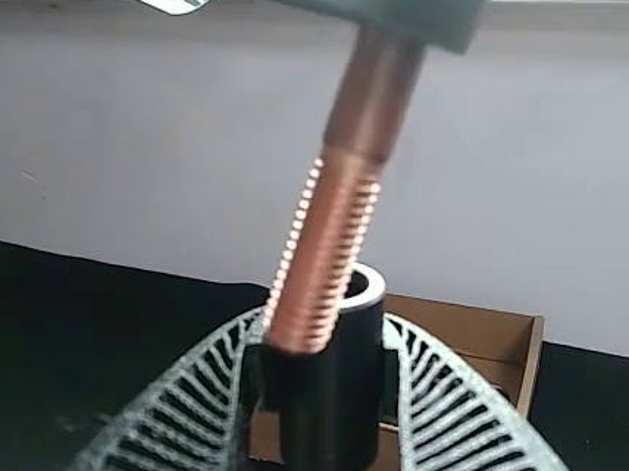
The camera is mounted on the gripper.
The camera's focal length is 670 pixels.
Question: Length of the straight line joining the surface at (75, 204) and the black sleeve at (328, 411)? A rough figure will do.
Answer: about 602 millimeters

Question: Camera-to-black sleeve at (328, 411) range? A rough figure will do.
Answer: about 123 millimeters

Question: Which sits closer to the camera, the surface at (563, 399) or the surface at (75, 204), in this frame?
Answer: the surface at (563, 399)

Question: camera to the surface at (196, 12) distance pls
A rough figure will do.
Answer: about 538 millimeters

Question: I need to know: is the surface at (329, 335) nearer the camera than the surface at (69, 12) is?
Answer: yes

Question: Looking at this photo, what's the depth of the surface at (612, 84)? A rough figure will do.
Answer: about 419 millimeters

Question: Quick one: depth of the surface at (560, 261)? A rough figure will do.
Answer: about 469 millimeters

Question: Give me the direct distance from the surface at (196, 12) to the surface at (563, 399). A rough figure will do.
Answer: about 403 millimeters

